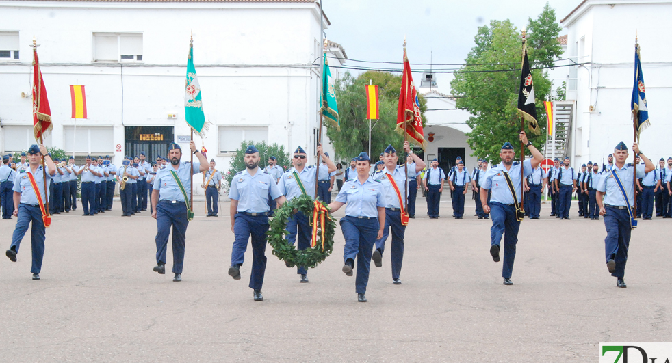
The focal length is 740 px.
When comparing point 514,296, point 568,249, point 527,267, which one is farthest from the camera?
point 568,249

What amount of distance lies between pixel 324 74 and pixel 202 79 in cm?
2465

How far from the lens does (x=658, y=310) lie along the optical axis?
837 cm

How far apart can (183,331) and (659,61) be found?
34503 mm

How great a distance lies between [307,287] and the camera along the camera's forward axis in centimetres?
1008

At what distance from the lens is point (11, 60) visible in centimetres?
3534

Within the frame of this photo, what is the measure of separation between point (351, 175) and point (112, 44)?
20.8m

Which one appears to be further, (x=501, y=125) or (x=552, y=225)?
(x=501, y=125)

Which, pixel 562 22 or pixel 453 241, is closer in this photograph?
pixel 453 241

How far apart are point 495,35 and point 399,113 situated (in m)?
37.2

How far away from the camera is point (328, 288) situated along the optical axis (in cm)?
1004

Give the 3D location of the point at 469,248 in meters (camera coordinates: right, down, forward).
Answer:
(2.72, 1.37, 15.17)

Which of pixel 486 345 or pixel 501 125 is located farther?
pixel 501 125

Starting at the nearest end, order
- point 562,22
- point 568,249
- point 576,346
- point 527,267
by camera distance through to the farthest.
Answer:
point 576,346
point 527,267
point 568,249
point 562,22

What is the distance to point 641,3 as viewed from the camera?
35923 millimetres

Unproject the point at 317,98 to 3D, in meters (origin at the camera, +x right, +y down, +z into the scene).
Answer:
(-0.92, -4.18, 37.43)

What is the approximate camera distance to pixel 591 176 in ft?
81.1

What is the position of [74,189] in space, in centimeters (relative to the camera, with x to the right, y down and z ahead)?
(-923, 29, 2600)

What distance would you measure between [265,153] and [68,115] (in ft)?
33.4

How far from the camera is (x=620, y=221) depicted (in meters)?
10.5

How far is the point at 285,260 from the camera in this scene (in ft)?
29.8

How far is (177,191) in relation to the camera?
1086cm

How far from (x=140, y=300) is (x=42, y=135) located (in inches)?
201
